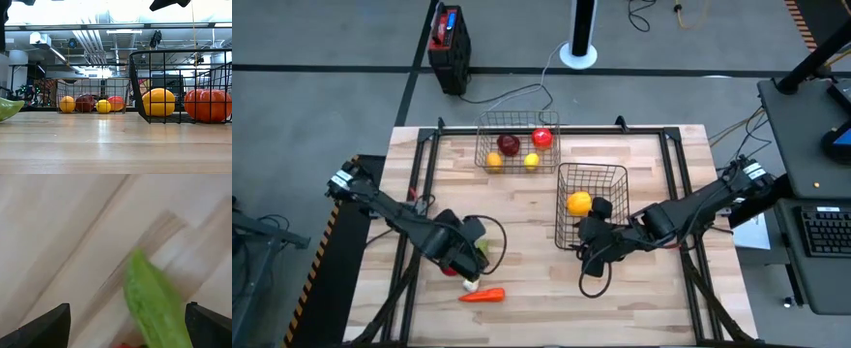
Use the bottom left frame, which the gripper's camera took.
(1) my fingertips and the green cucumber at (158, 319): how far apart? Use cm. Roughly is fine.
Solution: about 9 cm
